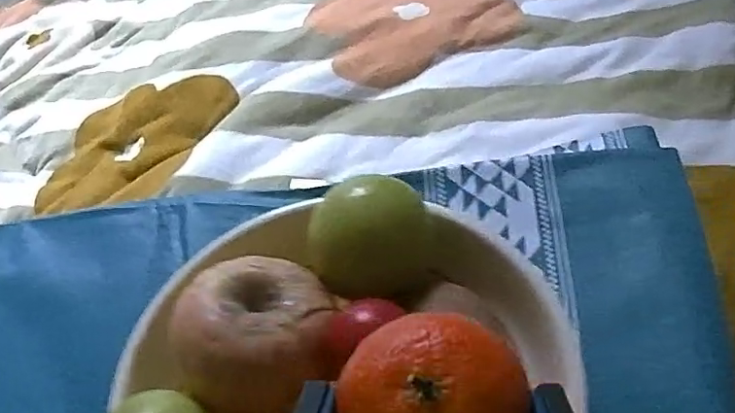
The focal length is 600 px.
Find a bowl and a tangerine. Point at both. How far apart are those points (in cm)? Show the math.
Bowl: pixel (467, 256), depth ~ 27.0 cm
Tangerine: pixel (435, 392), depth ~ 10.5 cm
Offset across the image ~ 2.8 cm
Depth offset = 27.0 - 10.5 = 16.5 cm
Straight-line distance = sqrt(offset across the image**2 + depth offset**2) = sqrt(2.8**2 + 16.5**2) = 16.7 cm
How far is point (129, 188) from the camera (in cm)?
63.6
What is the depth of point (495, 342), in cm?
11.5
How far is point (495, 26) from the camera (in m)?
0.723
